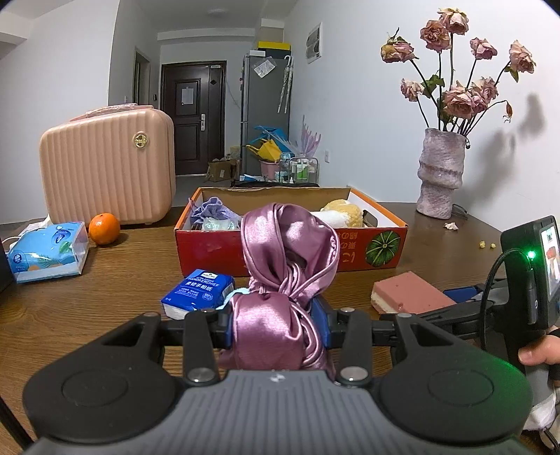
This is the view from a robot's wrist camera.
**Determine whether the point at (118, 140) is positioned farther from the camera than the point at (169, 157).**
No

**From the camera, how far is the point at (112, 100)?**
The point at (112, 100) appears at a camera distance of 2.038m.

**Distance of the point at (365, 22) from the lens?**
As far as I can tell, the point at (365, 22) is 1.101m from the camera.

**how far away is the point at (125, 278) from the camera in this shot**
Measured from the camera, the point at (125, 278) is 0.322m away.

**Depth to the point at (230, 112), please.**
The point at (230, 112) has a depth from the camera of 4.277m.

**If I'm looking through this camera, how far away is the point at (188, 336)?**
The distance between the lens and the point at (188, 336) is 0.081m.

